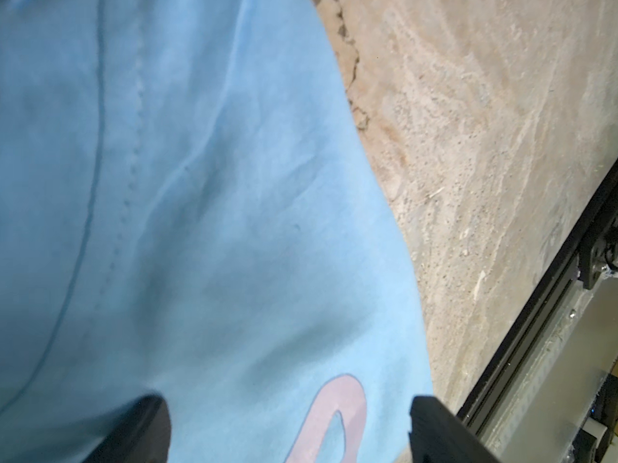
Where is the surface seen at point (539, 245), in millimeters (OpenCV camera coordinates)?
(172, 10, 258)

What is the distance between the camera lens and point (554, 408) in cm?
42.3

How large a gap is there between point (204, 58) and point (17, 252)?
55mm

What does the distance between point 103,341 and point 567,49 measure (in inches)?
10.51

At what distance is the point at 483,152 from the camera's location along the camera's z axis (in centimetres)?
17.4

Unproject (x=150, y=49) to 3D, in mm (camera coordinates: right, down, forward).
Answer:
(-32, -35, 64)

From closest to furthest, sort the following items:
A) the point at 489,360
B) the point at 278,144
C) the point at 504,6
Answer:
1. the point at 278,144
2. the point at 504,6
3. the point at 489,360

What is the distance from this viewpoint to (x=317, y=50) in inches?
3.34

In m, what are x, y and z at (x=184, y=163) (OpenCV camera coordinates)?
(-0.030, -0.015, 0.075)

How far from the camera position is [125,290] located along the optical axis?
3.02 inches

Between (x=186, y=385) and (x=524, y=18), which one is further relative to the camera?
(x=524, y=18)

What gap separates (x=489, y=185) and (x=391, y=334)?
10.3cm

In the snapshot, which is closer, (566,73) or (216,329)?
(216,329)

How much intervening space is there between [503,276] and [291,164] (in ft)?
0.668

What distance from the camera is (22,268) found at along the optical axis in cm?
6.5

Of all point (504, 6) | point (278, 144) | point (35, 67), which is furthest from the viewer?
point (504, 6)

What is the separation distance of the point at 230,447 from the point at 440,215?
0.429 feet

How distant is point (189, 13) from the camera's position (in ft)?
0.213

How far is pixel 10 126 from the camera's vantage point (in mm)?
57

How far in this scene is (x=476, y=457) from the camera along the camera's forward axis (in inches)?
2.83

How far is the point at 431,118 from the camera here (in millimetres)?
142

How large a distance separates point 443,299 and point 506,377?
0.500ft
